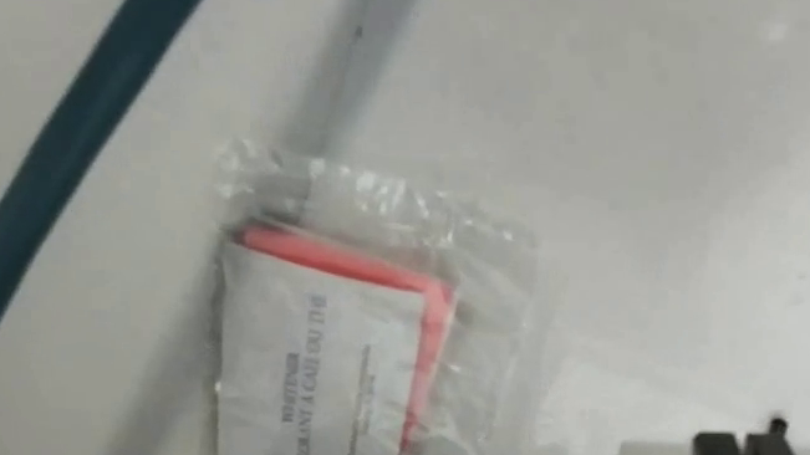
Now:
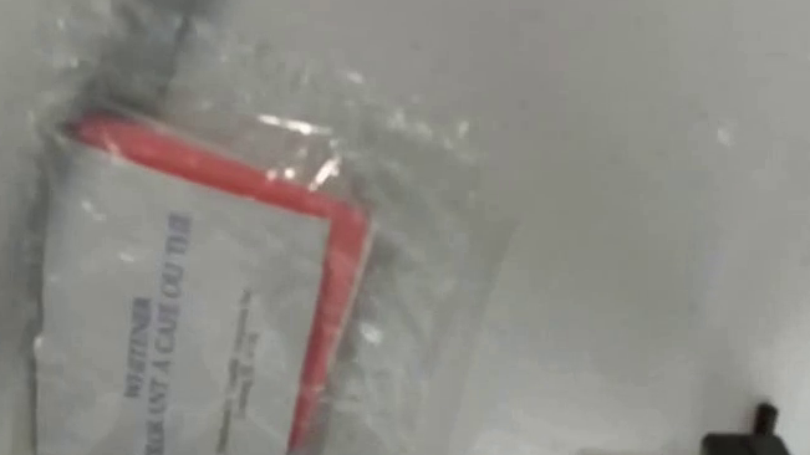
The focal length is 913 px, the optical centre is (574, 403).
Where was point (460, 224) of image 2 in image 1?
[521, 288]
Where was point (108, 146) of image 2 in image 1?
[265, 249]
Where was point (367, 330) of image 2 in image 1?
[455, 366]
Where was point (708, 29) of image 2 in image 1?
[703, 140]
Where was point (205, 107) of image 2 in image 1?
[333, 217]
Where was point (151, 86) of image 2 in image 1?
[293, 205]
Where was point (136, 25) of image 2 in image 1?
[281, 166]
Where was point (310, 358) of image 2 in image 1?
[413, 390]
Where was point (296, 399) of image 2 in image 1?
[404, 419]
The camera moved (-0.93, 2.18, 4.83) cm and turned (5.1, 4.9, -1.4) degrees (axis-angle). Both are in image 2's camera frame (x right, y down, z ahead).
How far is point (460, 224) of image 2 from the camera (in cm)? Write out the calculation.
Match in image 1: (521, 288)
Lens distortion: small
Without the rotation = (521, 288) rotated by (-5.1, -4.9, 1.4) degrees = (445, 367)
Parallax in y = 367 - 224 = 143 px
Pixels from centre = 367 - 403 = -36 px
Depth = (focal length × move down - pixels from centre × move ahead) / parallax = (913 × 2.18 - (-36) × 4.83) / 143 = (1990.34 - (-173.88)) / 143 = 2164.22 / 143 = 15.1 cm
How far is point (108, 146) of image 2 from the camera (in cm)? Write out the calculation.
Match in image 1: (265, 249)
Lens distortion: small
Without the rotation = (265, 249) rotated by (-5.1, -4.9, 1.4) degrees = (182, 319)
Parallax in y = 319 - 146 = 173 px
Pixels from centre = 319 - 403 = -84 px
Depth = (focal length × move down - pixels from centre × move ahead) / parallax = (913 × 2.18 - (-84) × 4.83) / 173 = (1990.34 - (-405.72)) / 173 = 2396.06 / 173 = 13.9 cm
